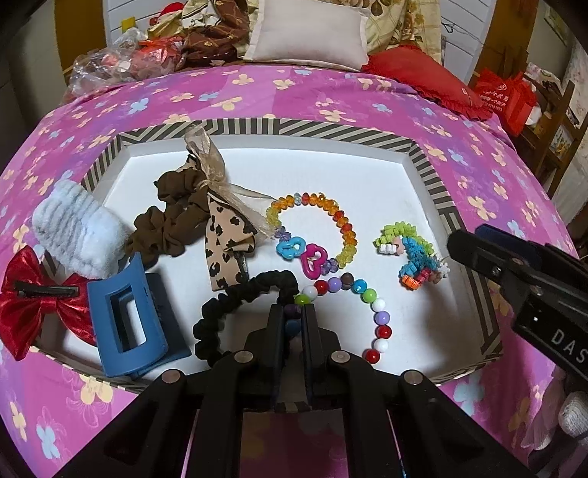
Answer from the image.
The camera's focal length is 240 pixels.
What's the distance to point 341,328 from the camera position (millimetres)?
138
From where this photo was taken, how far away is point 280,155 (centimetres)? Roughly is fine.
22
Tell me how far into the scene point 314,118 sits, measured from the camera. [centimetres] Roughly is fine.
29
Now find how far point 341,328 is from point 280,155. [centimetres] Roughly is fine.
17
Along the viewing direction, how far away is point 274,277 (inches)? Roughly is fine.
5
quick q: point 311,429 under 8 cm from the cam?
no
